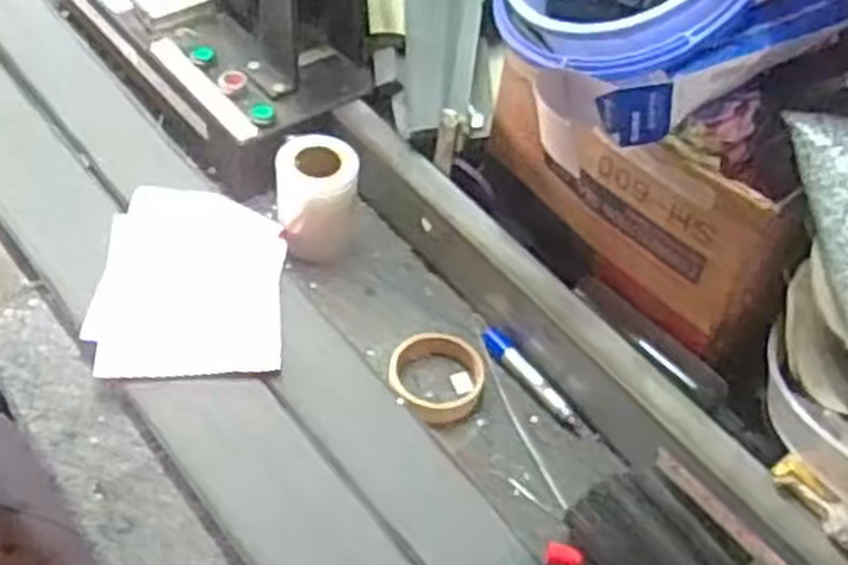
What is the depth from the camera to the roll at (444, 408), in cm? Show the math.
Opposite edges: (387, 379), (485, 379)
True size across the view ≈ 9.2 cm
Apparent size = 485 - 387 = 98 px
Focal length ≈ 950 px
Distance = focal length * true size / apparent size = 950 * 9.2 / 98 = 89.2 cm
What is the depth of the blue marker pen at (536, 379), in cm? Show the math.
Opposite edges: (482, 329), (580, 434)
True size across the view ≈ 13.5 cm
Apparent size = sqrt((580 - 482)^2 + (434 - 329)^2) = 144 px
Distance = focal length * true size / apparent size = 950 * 13.5 / 144 = 89.1 cm
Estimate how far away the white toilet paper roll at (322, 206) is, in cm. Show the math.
Opposite edges: (316, 133), (316, 263)
True size across the view ≈ 13.1 cm
Apparent size = 263 - 133 = 130 px
Distance = focal length * true size / apparent size = 950 * 13.1 / 130 = 95.7 cm
